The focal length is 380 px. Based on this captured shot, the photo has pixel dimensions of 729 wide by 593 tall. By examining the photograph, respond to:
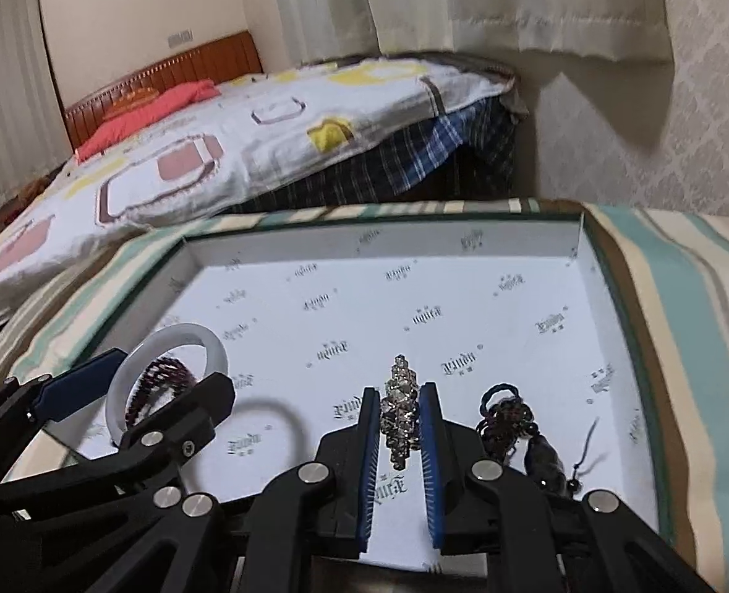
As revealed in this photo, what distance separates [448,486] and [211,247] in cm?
30.2

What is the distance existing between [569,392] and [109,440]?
0.888ft

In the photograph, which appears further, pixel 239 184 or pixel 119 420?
pixel 239 184

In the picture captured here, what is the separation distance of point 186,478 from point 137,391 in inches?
3.05

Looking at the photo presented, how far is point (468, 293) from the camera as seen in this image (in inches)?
9.05

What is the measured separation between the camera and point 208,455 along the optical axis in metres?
0.17

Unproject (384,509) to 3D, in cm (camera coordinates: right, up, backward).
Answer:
(0.7, -8.8, -13.9)

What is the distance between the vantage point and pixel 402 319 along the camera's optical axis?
22.5 centimetres

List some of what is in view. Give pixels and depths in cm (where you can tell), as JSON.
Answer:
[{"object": "bangle", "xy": [174, 343]}, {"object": "sparkly silver chain", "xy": [400, 396]}, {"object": "white shallow box", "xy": [533, 266], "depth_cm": 23.5}, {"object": "beads", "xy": [162, 377], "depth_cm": 21.9}, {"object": "cord", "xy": [508, 421]}]

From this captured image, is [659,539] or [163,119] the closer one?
[659,539]

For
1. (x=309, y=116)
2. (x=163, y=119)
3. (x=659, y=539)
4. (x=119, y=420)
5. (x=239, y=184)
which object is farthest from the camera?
(x=163, y=119)

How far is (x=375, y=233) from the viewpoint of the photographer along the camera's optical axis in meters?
0.27

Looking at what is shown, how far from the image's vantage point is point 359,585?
0.12m

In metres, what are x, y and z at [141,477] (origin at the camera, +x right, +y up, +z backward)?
(-0.062, -0.048, -0.082)

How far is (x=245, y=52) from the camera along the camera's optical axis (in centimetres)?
213.4

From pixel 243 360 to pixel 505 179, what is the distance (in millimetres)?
857

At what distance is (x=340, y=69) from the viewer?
1.11 meters

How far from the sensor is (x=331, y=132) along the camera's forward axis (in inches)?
25.35
